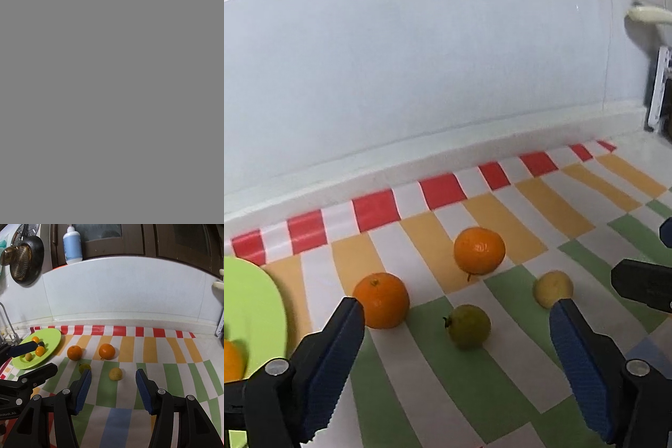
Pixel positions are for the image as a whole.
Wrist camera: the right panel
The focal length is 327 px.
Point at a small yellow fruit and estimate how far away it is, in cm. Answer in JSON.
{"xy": [553, 287], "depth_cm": 21.9}
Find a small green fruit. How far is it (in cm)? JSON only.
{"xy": [471, 325], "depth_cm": 19.8}
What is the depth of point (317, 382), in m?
0.073
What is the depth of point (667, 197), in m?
0.341
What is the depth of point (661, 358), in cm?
18.1
